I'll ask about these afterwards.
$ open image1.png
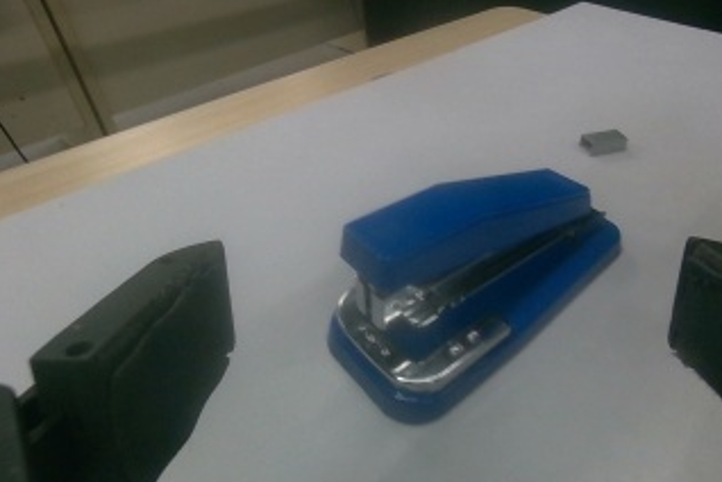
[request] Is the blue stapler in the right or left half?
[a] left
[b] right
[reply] b
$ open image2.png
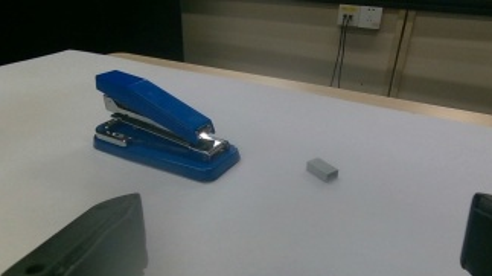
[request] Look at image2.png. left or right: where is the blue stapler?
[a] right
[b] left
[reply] b
